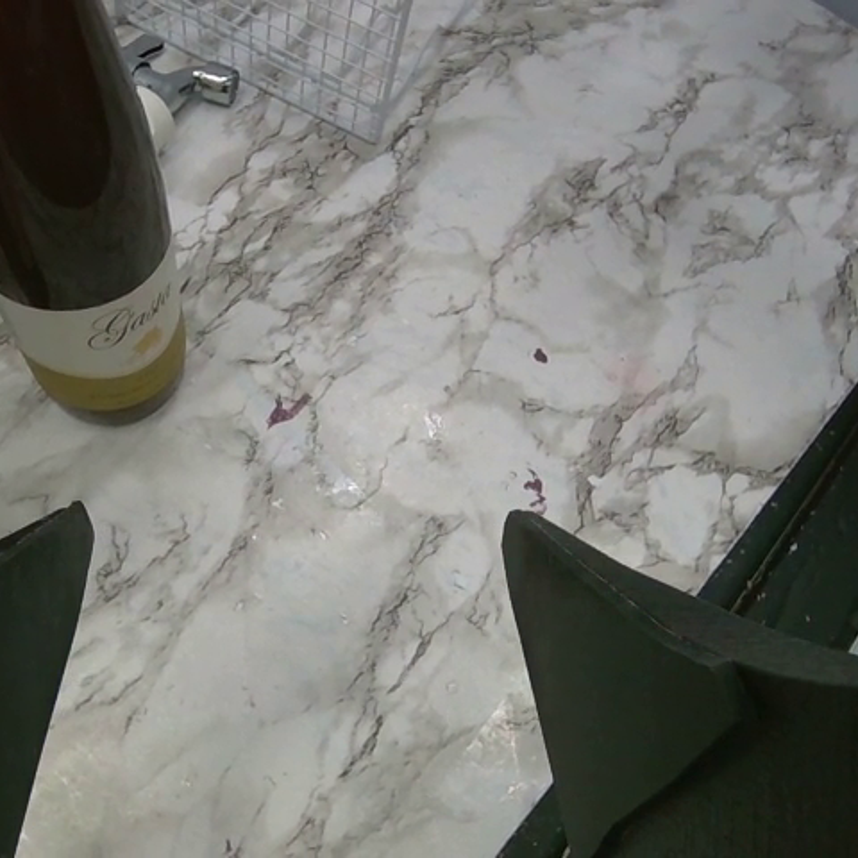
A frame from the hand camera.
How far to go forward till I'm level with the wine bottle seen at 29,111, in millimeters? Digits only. 112
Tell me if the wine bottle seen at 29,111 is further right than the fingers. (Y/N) N
